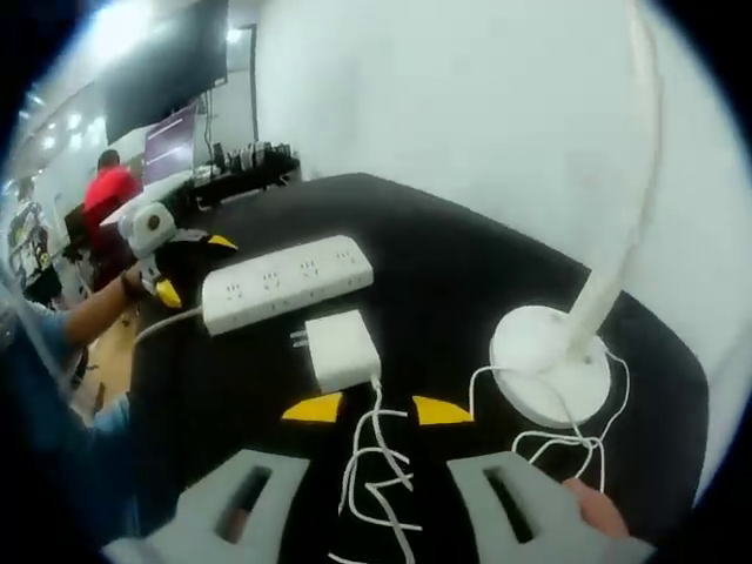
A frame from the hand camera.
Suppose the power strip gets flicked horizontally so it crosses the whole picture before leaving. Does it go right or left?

right

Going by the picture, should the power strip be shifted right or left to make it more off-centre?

left

